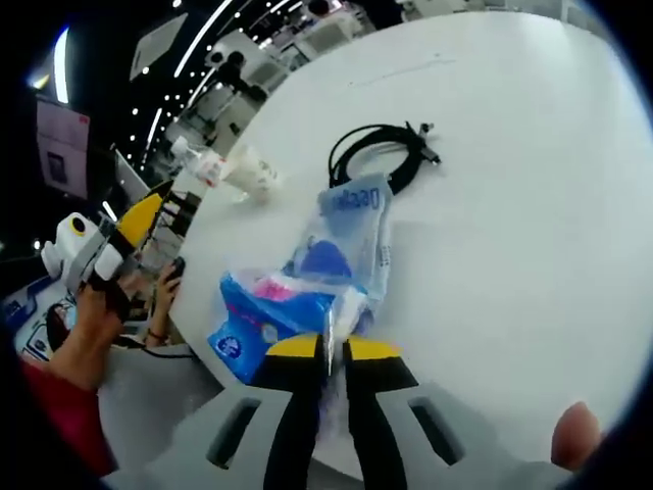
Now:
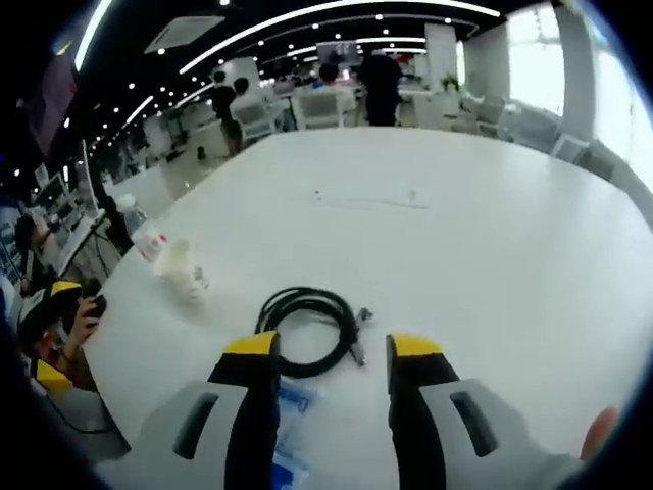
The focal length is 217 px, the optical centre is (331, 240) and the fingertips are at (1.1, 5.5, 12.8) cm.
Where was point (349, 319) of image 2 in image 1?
[412, 136]
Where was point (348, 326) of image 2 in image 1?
[413, 140]
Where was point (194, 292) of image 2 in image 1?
[264, 183]
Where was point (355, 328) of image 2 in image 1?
[421, 139]
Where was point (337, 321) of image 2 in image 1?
[401, 142]
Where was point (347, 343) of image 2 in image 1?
[417, 152]
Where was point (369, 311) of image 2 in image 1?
[429, 124]
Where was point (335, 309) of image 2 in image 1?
[395, 132]
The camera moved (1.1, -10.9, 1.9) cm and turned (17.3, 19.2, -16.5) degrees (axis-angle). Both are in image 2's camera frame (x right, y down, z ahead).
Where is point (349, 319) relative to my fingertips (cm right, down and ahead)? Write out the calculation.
Same point in image 1: (412, 136)
Lens distortion: too large to triangulate
Depth ~ 21.5 cm
Right of the camera ~ 1.9 cm
Down from the camera ~ 8.2 cm
From the fingertips = (right, down, depth) - fingertips = (1.9, 8.2, 21.5) - (1.1, 5.5, 12.8) = (0.8, 2.7, 8.7) cm
Between the fingers? no
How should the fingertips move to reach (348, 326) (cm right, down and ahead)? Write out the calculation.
Same point in image 1: (413, 140)
Lens distortion: too large to triangulate
Depth ~ 21.0 cm
Right of the camera ~ 1.8 cm
Down from the camera ~ 8.8 cm
From the fingertips = (right, down, depth) - fingertips = (1.8, 8.8, 21.0) - (1.1, 5.5, 12.8) = (0.7, 3.3, 8.2) cm
Between the fingers? no
